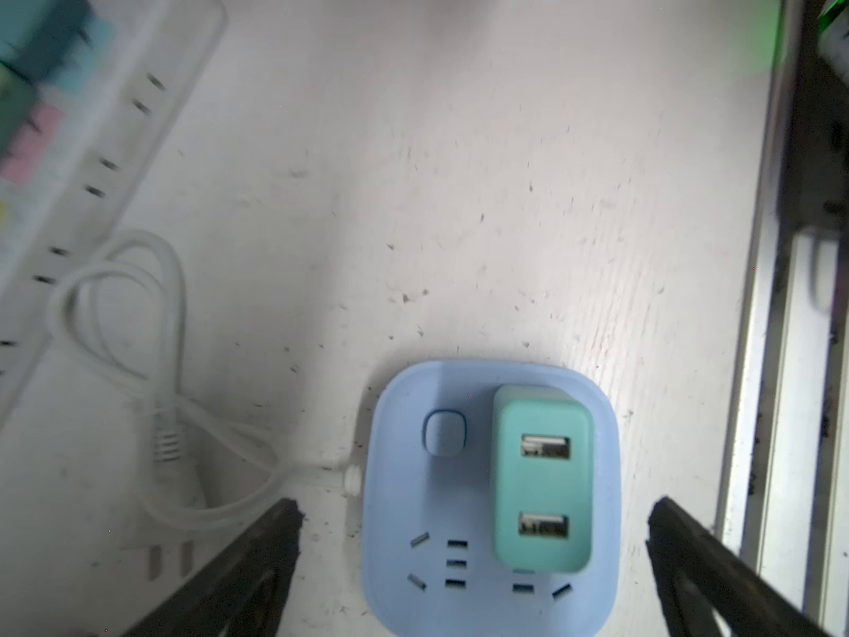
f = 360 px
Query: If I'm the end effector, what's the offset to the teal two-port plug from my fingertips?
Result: right by 19 mm / up by 11 mm / forward by 2 mm
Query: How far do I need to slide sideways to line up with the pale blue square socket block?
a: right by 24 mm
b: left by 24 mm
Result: b: left by 24 mm
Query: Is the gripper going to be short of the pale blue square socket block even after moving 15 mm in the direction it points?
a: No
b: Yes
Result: b: Yes
